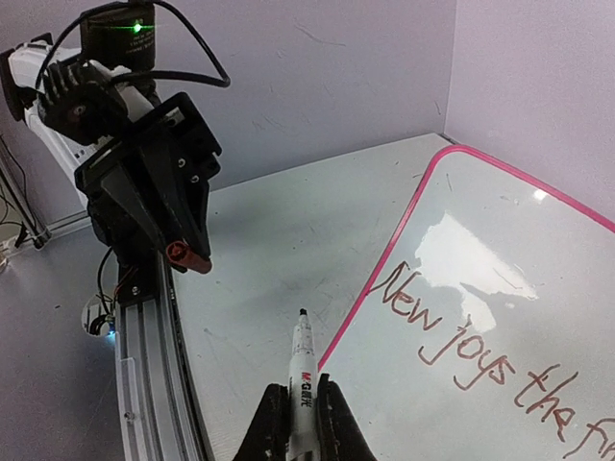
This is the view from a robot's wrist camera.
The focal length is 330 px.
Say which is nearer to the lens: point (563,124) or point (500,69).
point (563,124)
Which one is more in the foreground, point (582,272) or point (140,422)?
point (582,272)
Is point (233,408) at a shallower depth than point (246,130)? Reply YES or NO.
YES
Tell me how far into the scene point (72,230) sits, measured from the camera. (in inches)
24.2
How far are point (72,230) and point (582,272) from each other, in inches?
32.5
